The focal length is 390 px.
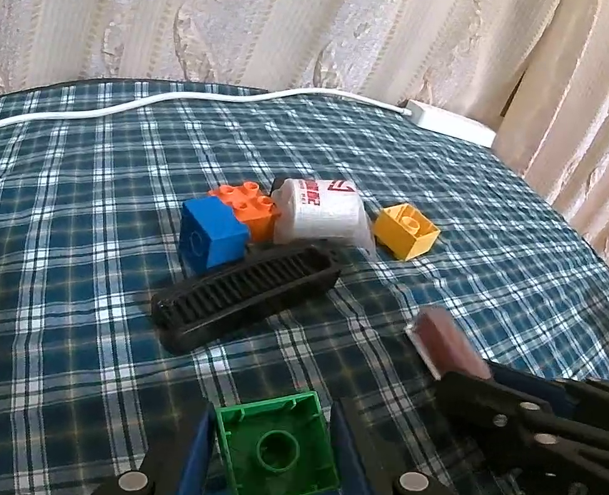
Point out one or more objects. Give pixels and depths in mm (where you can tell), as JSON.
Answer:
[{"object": "green toy brick", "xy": [276, 451], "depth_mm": 103}, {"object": "blue brick", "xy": [211, 235], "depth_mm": 162}, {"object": "white cable", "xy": [34, 117]}, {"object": "white adapter", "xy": [448, 121], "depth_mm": 526}, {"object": "yellow brick", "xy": [406, 230], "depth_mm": 232}, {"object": "orange brick", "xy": [248, 207], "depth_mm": 202}]

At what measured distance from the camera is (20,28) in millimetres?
249

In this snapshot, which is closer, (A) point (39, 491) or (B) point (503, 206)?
(A) point (39, 491)

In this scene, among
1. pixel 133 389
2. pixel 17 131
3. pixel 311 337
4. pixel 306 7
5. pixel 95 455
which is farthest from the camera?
pixel 306 7

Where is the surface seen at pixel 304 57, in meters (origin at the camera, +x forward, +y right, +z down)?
(0.419, 0.004, -0.229)

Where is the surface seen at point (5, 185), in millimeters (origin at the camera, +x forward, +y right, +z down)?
(192, -191, -49)

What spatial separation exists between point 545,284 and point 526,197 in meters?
0.220

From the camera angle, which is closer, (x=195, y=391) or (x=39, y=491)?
(x=39, y=491)

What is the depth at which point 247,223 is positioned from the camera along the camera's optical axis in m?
0.199

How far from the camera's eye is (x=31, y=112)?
0.911 ft

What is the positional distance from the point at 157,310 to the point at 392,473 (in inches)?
4.36

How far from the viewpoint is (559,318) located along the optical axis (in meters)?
0.257

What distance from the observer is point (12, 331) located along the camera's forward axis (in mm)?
125

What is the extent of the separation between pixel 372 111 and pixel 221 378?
0.440 metres

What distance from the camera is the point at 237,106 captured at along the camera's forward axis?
1.234 feet

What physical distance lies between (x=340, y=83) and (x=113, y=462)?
18.69 inches

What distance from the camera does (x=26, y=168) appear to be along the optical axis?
8.32 inches

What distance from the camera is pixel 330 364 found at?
16.3 centimetres
